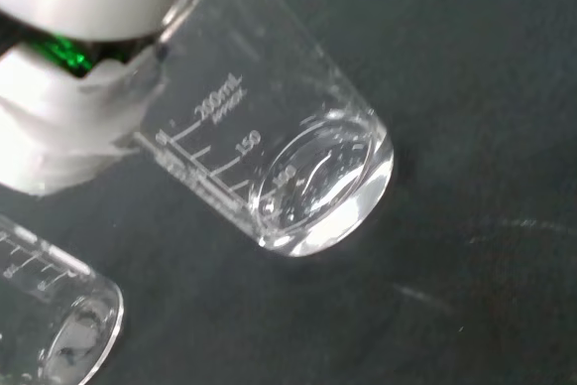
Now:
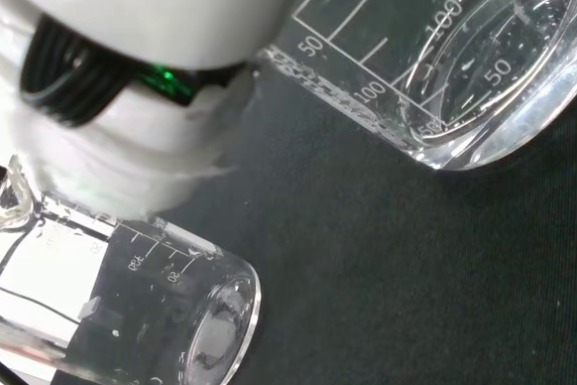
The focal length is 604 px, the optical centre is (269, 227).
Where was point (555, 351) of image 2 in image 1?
out of view
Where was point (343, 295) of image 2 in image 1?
[193, 325]
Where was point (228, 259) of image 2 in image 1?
[97, 279]
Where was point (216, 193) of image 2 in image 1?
[85, 206]
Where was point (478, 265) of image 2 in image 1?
[287, 323]
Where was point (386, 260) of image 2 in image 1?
[227, 305]
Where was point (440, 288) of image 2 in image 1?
[261, 334]
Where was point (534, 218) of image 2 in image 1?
[324, 299]
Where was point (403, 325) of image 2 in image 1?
[234, 356]
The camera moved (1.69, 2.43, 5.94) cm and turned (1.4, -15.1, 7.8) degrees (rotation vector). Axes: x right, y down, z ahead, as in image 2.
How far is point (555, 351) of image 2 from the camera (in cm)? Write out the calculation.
Same point in image 1: out of view, so can't triangulate
Depth ≈ 11.0 cm
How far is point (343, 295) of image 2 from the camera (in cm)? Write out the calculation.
Same point in image 1: (193, 325)
Lens distortion: small
Corrected for the turn = (193, 325) rotated by (-1.4, 15.1, -7.8) degrees = (368, 339)
Shift in y = 339 - 295 = 44 px
Pixels from centre = 339 - 227 = 112 px
Depth = (focal length · move down - pixels from centre · move ahead) / shift = (604 · 2.43 - 112 · 5.94) / 44 = (1467.72 - 665.28) / 44 = 802.44 / 44 = 18.2 cm
